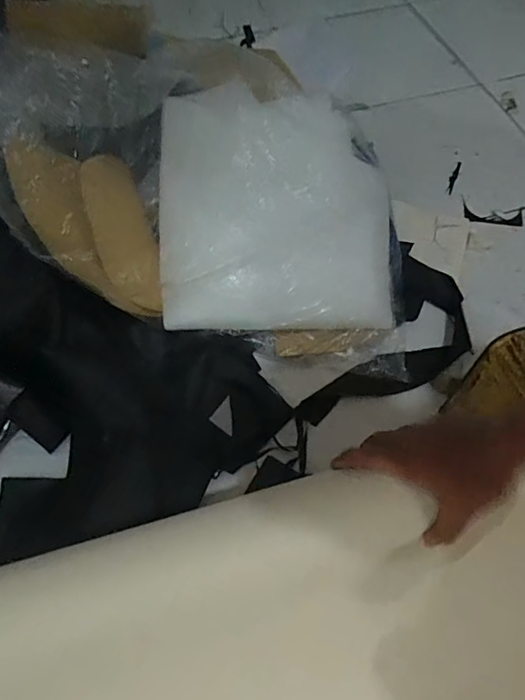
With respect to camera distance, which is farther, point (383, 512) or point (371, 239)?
point (371, 239)

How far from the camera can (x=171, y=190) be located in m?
0.655

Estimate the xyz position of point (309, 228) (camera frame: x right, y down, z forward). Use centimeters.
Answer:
(6.8, -17.6, 70.5)

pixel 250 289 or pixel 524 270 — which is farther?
pixel 524 270

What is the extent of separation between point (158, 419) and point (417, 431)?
37.5 centimetres

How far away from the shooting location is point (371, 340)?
783 millimetres

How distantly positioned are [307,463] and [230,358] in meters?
0.204

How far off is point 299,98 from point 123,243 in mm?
339

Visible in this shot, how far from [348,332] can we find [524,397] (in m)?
0.287

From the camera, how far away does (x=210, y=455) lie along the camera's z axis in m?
0.700

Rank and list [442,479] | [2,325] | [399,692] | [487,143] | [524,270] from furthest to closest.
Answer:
[487,143] > [524,270] > [2,325] > [399,692] > [442,479]

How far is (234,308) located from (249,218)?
0.133 meters

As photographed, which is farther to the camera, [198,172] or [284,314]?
[284,314]

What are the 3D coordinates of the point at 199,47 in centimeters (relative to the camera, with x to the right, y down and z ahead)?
(-11.7, -56.3, 90.7)

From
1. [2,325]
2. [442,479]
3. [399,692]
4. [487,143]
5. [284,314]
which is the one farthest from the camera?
[487,143]

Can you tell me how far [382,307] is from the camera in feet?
2.550

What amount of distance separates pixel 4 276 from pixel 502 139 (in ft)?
3.290

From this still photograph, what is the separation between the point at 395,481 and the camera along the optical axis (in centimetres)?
44.7

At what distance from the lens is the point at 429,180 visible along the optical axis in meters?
1.114

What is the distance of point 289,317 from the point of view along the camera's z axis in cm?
74.8

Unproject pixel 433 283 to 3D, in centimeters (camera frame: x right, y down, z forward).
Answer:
(29.1, -11.3, 83.1)

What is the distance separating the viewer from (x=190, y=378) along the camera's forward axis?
740mm

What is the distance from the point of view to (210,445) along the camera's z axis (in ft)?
2.318
